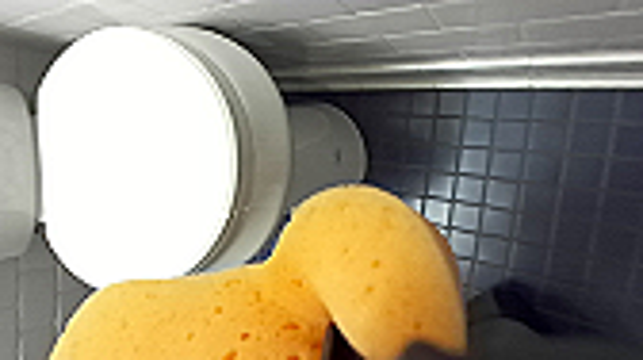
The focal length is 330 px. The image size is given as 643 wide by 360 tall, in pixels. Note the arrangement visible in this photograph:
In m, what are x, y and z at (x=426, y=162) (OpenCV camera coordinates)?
(0.226, -0.040, 0.661)

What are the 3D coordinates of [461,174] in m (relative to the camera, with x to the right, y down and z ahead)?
(0.279, -0.017, 0.626)

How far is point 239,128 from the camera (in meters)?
0.328

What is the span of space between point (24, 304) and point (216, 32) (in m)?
0.826

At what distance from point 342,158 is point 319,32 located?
27.2cm

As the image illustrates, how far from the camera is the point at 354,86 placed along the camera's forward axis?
727 millimetres

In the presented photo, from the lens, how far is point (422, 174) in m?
0.666

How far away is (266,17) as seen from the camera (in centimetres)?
41.6

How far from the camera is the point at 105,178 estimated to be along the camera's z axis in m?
0.446

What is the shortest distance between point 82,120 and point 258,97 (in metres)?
0.297

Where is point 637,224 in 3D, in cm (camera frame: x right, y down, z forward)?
(48.2, 6.1, 49.2)

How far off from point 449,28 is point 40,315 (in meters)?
1.090

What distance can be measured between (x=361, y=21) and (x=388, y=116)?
32.4 cm

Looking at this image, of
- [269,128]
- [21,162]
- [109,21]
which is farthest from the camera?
[21,162]

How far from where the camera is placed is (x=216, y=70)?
1.121 ft

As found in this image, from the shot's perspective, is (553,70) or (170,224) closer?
(170,224)

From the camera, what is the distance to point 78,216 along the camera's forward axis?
494 millimetres

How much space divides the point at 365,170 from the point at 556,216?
0.350m

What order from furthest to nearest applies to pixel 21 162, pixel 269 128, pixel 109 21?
pixel 21 162 > pixel 109 21 > pixel 269 128

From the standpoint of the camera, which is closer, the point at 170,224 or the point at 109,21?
the point at 170,224

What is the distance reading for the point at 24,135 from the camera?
0.617m

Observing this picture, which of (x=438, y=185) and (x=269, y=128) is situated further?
(x=438, y=185)

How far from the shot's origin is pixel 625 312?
505 millimetres
